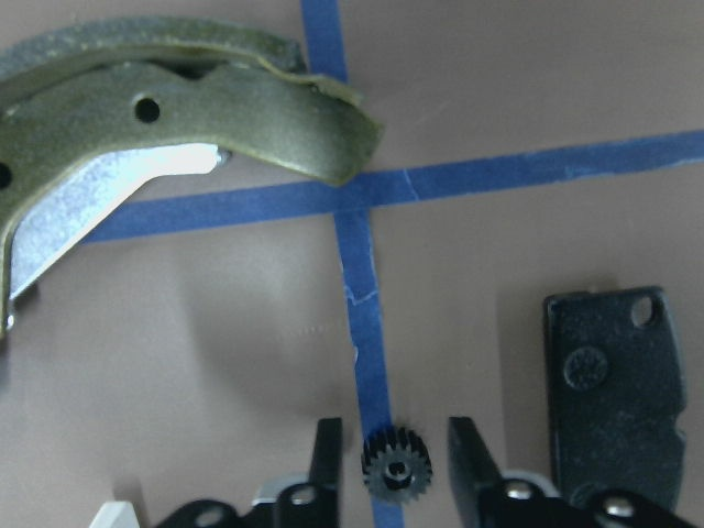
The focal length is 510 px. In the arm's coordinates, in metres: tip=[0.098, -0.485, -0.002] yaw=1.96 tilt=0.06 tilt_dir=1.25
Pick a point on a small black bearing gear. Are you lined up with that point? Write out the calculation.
Small black bearing gear: at (395, 471)
Going straight down, the gripper lands at: (394, 448)
Gap right in the picture ≈ 0.000 m
Gap up in the picture ≈ -0.004 m
Picture right, in the arm's axes = (cos(yaw), sin(yaw)) = (cos(1.96), sin(1.96)) = (-0.379, 0.925)
Picture up, in the arm's axes = (-sin(yaw), cos(yaw)) = (-0.925, -0.379)
Move = gap right × picture right + gap up × picture up = 0.000 × (-0.379, 0.925) + (-0.004) × (-0.925, -0.379) = (0.004, 0.002) m
Goal = tip + move = (0.098, -0.485) + (0.004, 0.002) = (0.102, -0.483) m
Distance to move = √(0.004² + 0.002²) = 0.004 m
Lined up (within 0.02 m)? 0.004 < 0.02, so yes
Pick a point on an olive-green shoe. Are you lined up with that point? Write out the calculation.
Olive-green shoe: at (166, 99)
Going straight down, the gripper lands at: (394, 448)
Gap right in the picture ≈ -0.057 m
Gap up in the picture ≈ 0.103 m
Picture right, in the arm's axes = (cos(yaw), sin(yaw)) = (cos(1.96), sin(1.96)) = (-0.379, 0.925)
Picture up, in the arm's axes = (-sin(yaw), cos(yaw)) = (-0.925, -0.379)
Move = gap right × picture right + gap up × picture up = -0.057 × (-0.379, 0.925) + 0.103 × (-0.925, -0.379) = (-0.074, -0.092) m
Goal = tip + move = (0.098, -0.485) + (-0.074, -0.092) = (0.024, -0.577) m
Distance to move = √((-0.074)² + (-0.092)²) = 0.118 m
Lined up (within 0.02 m)? 0.118 ≥ 0.02, so no
